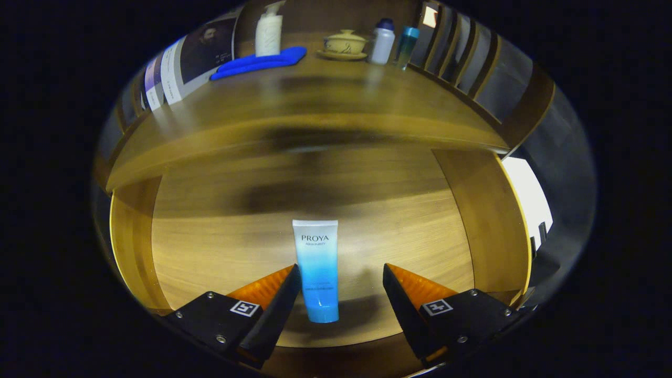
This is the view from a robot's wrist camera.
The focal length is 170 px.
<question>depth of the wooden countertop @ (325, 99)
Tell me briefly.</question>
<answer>From the lens, the wooden countertop @ (325, 99) is about 11.7 centimeters away.</answer>
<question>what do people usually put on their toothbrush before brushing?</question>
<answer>toothpaste</answer>
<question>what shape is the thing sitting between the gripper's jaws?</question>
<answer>it's a long, flattened tube that's roughly rectangular.</answer>
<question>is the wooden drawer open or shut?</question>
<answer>the drawer is open.</answer>
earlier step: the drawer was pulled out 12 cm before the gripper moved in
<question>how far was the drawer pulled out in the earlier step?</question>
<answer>12 cm</answer>
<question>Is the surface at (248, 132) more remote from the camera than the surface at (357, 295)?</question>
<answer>no</answer>
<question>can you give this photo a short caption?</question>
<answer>gripper reaching for a tube in a drawer</answer>
